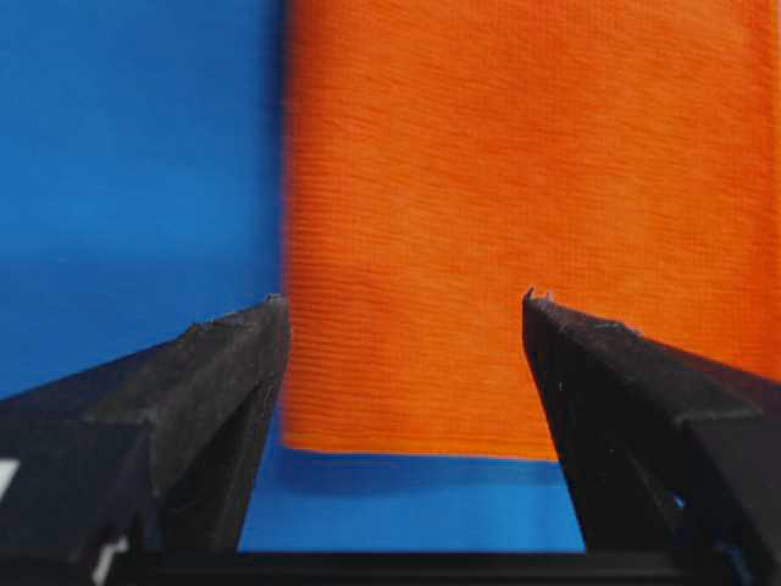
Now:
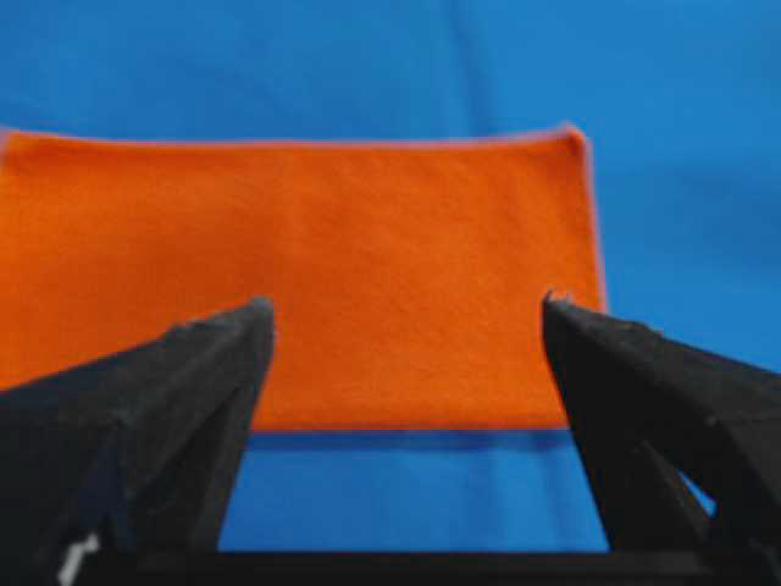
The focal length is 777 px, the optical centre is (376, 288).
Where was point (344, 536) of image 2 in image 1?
[224, 297]
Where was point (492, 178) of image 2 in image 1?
out of view
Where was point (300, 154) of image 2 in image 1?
out of view
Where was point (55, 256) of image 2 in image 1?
out of view
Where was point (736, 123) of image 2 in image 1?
out of view
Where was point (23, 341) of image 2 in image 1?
out of view
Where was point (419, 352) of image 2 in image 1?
[392, 30]
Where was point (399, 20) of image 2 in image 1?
out of view
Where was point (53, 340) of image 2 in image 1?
out of view
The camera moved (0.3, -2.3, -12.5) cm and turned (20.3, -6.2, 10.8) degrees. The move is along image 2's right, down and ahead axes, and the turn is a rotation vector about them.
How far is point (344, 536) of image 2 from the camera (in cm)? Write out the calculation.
In image 1: (224, 297)
Lens distortion: small
With the camera's turn undone = (224, 297) rotated by (-20.3, 6.2, -10.8) degrees = (334, 605)
Disparity in y = 605 - 536 = 69 px
Pixels from centre = 605 - 288 = 317 px
Depth = (focal length · move down - pixels from centre · move ahead) / disparity = (777 · (-2.3) - 317 · (-12.5)) / 69 = (-1787.1 - (-3962.5)) / 69 = 2175.4 / 69 = 31.5 cm
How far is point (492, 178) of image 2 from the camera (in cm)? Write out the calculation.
In image 1: out of view, so can't triangulate
Depth ≈ 38.4 cm
